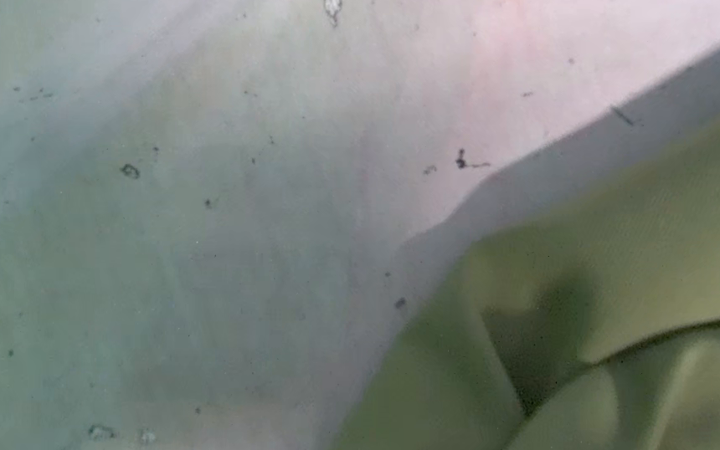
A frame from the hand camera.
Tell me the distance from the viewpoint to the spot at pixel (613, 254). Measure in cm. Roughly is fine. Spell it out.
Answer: ten centimetres
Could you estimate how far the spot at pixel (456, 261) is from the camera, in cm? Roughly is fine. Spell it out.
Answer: eleven centimetres
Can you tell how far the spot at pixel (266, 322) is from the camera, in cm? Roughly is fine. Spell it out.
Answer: eleven centimetres
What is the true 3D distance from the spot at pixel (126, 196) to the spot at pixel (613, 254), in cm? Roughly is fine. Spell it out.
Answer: nine centimetres
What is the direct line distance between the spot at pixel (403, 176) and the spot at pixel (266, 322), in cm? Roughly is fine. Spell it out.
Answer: four centimetres
